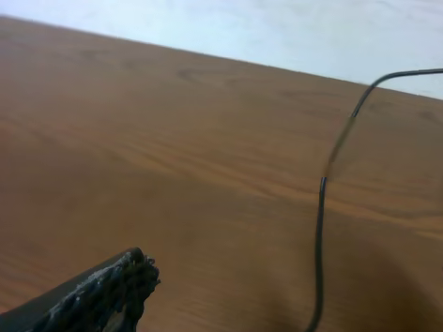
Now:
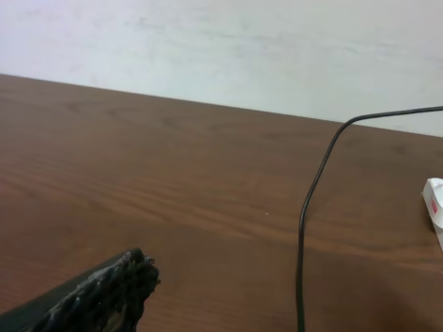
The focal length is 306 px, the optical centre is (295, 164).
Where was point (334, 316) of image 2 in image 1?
[354, 281]
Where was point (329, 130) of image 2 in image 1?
[353, 92]
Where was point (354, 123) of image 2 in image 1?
[381, 84]
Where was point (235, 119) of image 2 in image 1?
[253, 76]
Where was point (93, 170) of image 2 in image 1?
[107, 120]
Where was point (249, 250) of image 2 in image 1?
[266, 210]
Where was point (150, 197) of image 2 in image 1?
[165, 150]
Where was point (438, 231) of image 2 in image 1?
out of view
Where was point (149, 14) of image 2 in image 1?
out of view
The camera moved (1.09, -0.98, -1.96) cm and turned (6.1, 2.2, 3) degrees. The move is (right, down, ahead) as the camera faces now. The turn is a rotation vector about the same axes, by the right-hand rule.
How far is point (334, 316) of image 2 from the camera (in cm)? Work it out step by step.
Same point in image 1: (354, 281)
Lens distortion: small
With the camera's turn undone = (354, 281) rotated by (-6.1, -2.2, -3) degrees = (352, 316)
Disparity in x = 352 - 334 = 18 px
Pixels from centre = 352 - 295 = 57 px
Depth = (focal length * move right - pixels from centre * move ahead) / disparity = (306 * 1.09 - 57 * (-1.96)) / 18 = (333.54 - (-111.72)) / 18 = 445.26 / 18 = 24.7 cm
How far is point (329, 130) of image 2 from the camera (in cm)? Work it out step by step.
Same point in image 1: (353, 92)
Lens distortion: small
With the camera's turn undone = (353, 92) rotated by (-6.1, -2.2, -3) degrees = (337, 123)
Disparity in x = 337 - 329 = 8 px, too small to triangulate
Depth by eye ≈ 55.3 cm
